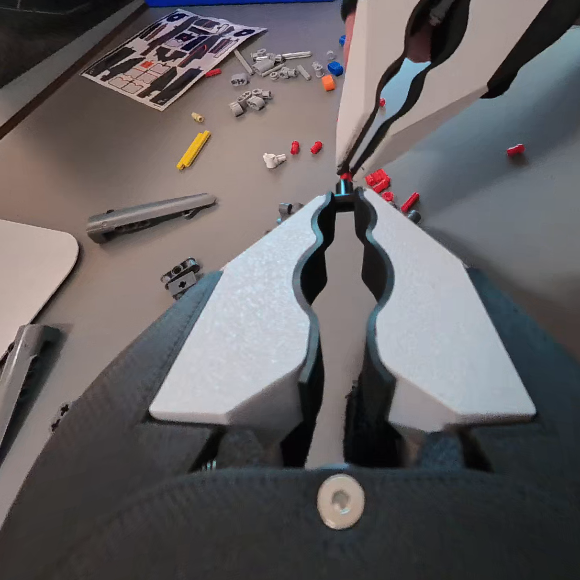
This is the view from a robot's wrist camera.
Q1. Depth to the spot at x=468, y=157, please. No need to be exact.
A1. 0.24 meters

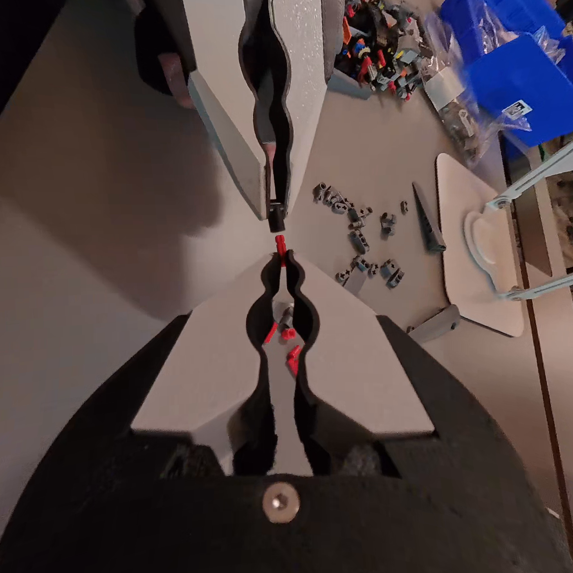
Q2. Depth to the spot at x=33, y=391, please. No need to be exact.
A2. 0.15 meters

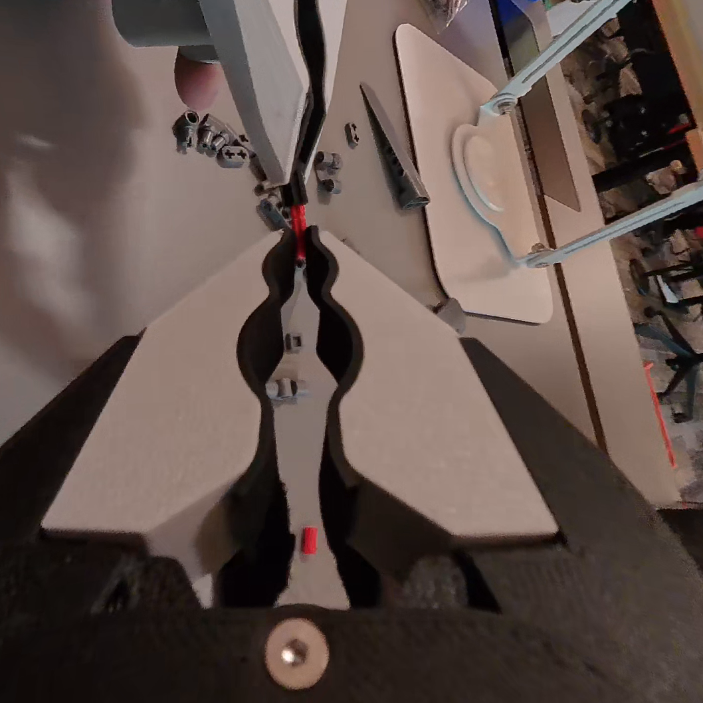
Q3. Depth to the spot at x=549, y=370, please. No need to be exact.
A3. 0.44 meters

